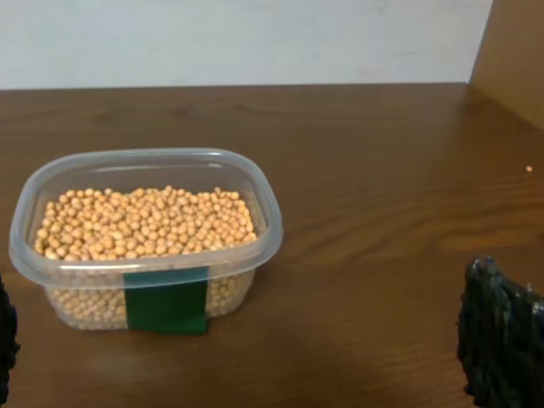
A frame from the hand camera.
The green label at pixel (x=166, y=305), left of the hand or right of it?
left
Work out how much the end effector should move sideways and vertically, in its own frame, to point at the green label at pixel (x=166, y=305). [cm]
left 3.6; down 11.5
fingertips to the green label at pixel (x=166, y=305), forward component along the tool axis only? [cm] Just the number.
12.8
